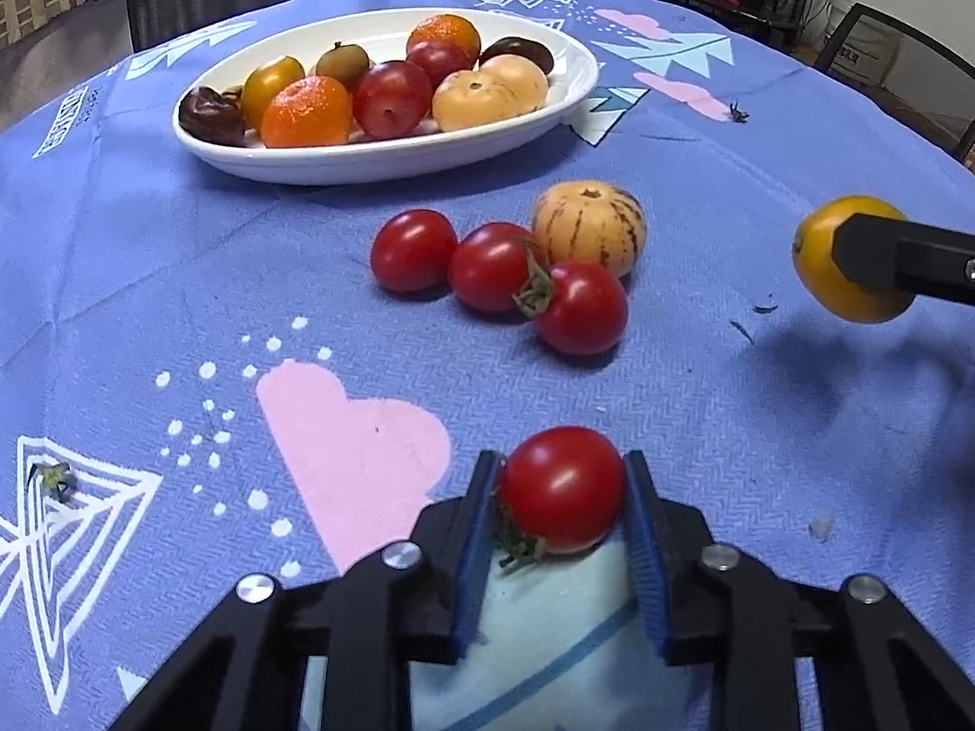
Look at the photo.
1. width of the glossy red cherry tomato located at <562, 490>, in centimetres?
3.0 cm
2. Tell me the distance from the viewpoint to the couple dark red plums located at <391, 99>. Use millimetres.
202 mm
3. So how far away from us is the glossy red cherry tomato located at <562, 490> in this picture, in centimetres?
10.3 cm
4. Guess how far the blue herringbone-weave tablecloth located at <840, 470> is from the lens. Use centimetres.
14.1 cm
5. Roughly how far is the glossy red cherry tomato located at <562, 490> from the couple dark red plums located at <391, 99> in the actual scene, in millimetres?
191 mm
